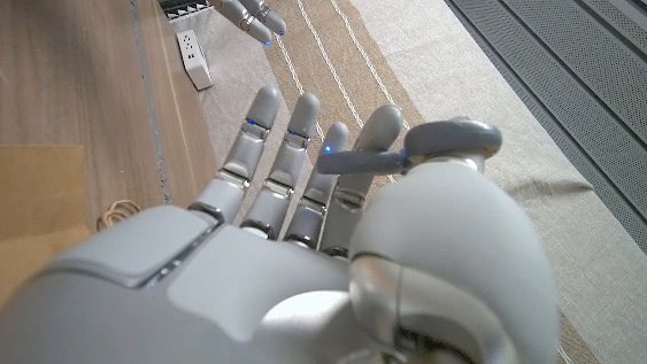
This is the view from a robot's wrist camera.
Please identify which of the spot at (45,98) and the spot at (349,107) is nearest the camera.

The spot at (45,98) is closer to the camera.

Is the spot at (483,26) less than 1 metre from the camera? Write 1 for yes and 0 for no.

0

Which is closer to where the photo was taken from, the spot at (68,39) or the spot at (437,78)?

The spot at (68,39) is nearer.

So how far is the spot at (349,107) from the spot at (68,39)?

Close to 0.542 metres.

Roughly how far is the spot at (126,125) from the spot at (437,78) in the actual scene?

My estimate is 0.721 metres.

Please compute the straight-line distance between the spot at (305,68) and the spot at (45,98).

Roughly 0.614 metres.

